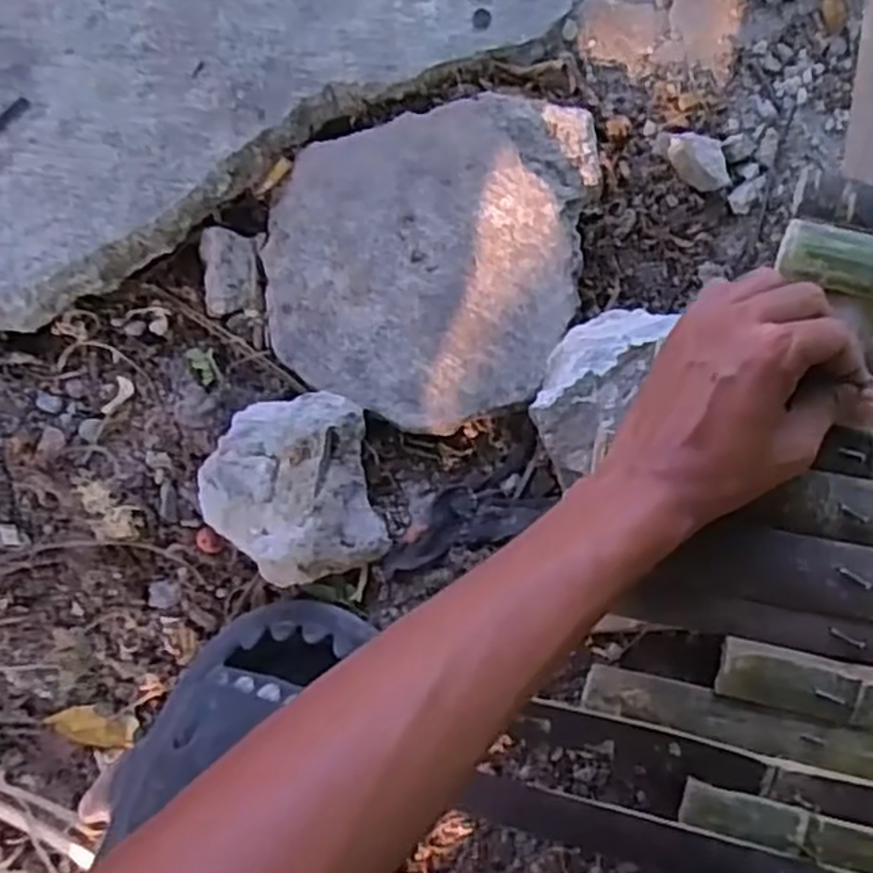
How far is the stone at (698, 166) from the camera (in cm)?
52.8
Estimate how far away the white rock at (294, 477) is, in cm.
46.6
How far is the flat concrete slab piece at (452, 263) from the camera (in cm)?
50.4
